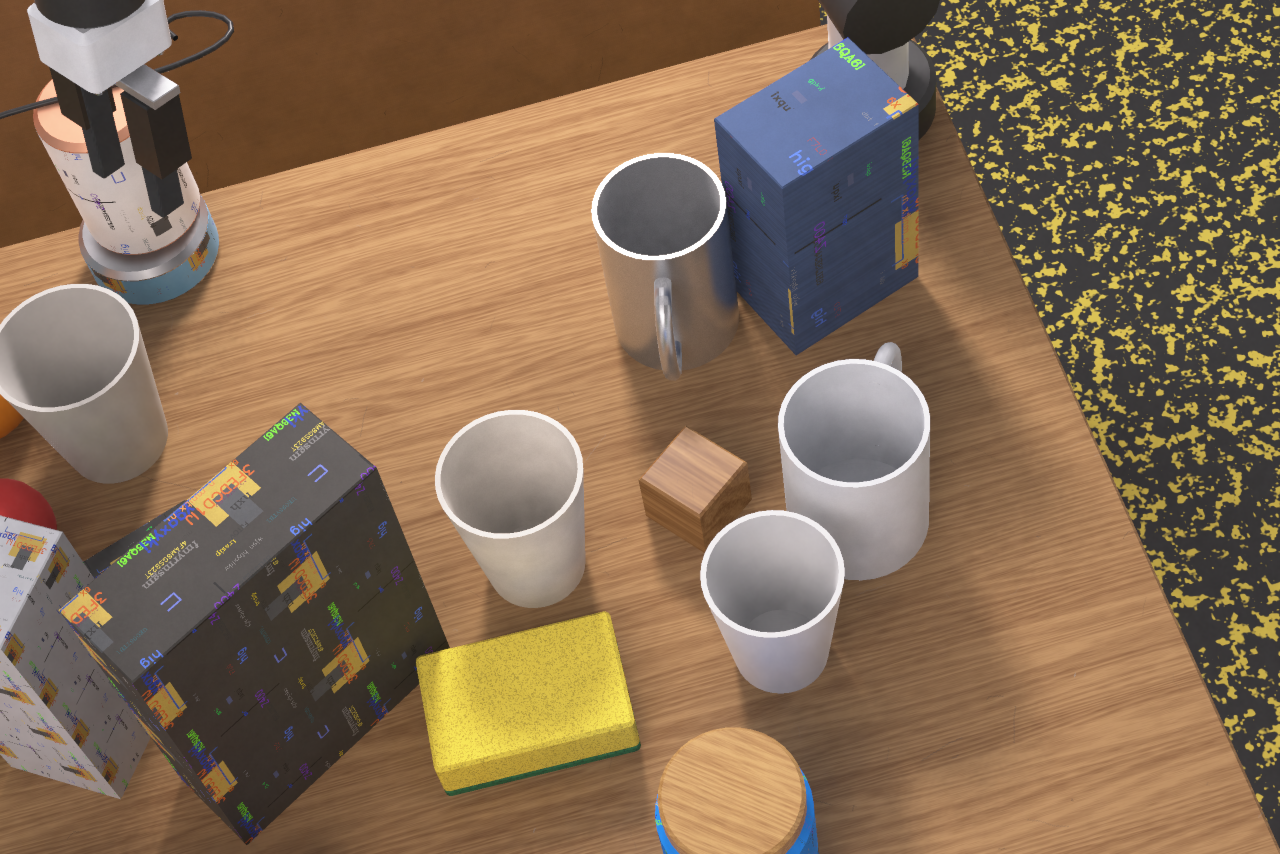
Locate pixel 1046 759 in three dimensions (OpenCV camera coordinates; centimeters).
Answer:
(21.9, 17.9, 116.9)

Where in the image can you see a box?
[821,193]

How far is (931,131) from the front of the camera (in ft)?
4.615

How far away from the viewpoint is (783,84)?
122.5 centimetres

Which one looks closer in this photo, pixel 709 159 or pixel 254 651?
pixel 254 651

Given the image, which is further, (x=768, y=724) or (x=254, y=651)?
(x=768, y=724)

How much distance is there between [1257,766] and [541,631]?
38.31 inches

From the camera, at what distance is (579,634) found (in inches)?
47.22

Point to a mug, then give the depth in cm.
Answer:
(672, 286), 125.5 cm

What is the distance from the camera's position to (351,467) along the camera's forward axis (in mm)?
1068

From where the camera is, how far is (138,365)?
1260mm

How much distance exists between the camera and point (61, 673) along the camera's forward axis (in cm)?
111.8

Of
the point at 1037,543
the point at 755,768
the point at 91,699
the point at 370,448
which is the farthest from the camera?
the point at 370,448

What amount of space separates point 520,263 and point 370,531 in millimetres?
334

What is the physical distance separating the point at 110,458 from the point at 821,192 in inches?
17.85

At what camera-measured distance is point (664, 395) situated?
1320 mm

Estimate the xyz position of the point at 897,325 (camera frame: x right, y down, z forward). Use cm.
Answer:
(15.8, -6.2, 132.9)

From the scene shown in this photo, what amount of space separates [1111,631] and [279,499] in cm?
46.8

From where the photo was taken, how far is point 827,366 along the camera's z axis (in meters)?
1.193
